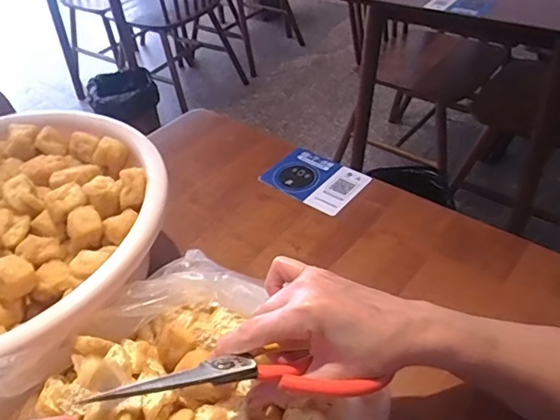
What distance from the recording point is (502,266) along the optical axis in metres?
0.489

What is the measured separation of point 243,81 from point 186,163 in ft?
6.642

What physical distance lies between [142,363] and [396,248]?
30.0 cm

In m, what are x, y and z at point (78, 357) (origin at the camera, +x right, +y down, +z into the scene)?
(-0.146, 0.107, 0.349)

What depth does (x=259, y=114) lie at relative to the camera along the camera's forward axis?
237.9 centimetres

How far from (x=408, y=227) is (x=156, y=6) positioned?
1.964 metres

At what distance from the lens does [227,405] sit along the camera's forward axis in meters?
0.345

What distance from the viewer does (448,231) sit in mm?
538

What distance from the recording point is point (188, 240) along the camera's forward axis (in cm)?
57.2

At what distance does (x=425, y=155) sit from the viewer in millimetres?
1958

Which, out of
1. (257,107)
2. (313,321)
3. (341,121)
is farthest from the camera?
(257,107)

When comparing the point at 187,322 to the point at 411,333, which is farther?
the point at 187,322

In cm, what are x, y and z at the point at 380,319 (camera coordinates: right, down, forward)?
(6.6, 7.2, 31.7)

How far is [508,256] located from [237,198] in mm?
324

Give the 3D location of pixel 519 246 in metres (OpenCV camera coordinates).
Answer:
(0.253, 0.038, 0.508)

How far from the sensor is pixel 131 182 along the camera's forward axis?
17.77 inches

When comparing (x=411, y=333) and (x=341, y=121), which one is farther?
(x=341, y=121)

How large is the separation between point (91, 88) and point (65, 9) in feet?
2.409

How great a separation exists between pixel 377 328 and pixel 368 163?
1.634m

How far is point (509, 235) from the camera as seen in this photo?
52.1cm

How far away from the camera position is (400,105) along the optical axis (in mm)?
2051

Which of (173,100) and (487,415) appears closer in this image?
(487,415)

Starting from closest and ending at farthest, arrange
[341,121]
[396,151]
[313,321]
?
[313,321], [396,151], [341,121]
